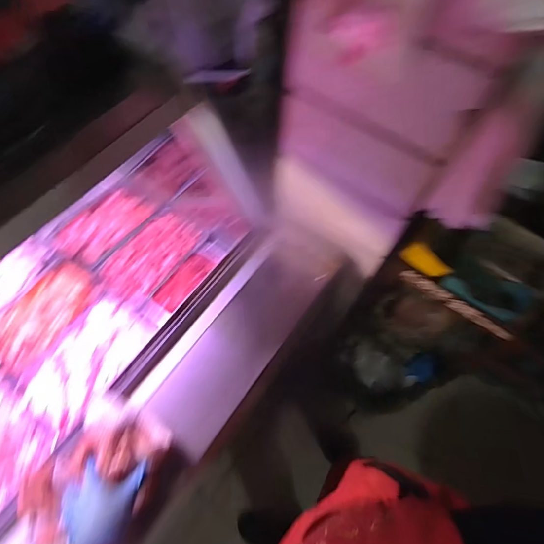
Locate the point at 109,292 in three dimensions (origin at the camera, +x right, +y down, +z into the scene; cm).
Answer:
(-46.5, 5.8, 104.0)

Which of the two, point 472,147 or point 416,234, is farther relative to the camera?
point 416,234

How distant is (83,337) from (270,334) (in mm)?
533

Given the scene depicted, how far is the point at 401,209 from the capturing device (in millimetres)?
662

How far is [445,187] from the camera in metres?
0.57

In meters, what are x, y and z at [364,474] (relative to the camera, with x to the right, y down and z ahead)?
(0.171, 0.374, 0.670)

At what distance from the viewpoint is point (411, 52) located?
1.444 ft

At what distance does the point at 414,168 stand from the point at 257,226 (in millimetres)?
383

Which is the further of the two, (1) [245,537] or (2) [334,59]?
(1) [245,537]

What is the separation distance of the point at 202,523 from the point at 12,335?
0.87m

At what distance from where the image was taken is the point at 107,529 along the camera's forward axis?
0.49m

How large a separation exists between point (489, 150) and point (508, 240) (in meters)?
0.39

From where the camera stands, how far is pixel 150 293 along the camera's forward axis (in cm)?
104.0

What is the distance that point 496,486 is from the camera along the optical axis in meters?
1.30

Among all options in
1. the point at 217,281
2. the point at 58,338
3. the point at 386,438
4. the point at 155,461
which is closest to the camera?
the point at 155,461

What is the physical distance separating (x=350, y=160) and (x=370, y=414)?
128.1cm

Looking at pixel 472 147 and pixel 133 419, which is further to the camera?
pixel 133 419

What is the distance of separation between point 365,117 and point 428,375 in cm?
86.2

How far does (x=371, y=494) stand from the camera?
23.71 inches

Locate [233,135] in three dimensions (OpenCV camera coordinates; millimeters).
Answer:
(-192, -669, 1781)

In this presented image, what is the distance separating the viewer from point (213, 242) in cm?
113.4

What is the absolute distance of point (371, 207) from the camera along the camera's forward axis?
2.315ft

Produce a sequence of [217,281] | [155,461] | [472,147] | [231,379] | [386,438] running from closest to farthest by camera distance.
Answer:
[472,147], [155,461], [231,379], [217,281], [386,438]
